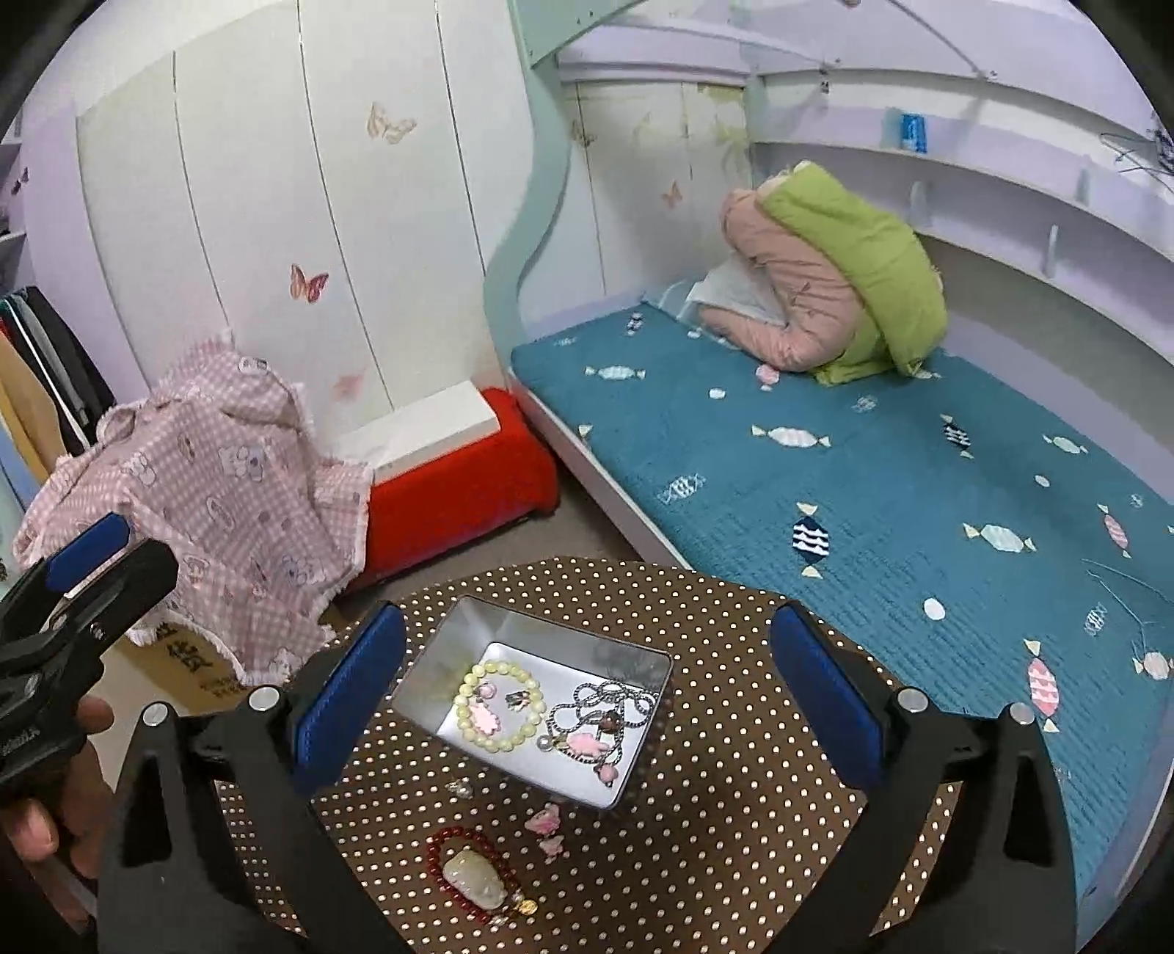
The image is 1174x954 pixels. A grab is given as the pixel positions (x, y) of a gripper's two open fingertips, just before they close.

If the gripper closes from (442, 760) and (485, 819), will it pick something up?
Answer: No

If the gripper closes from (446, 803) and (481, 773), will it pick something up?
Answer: Yes

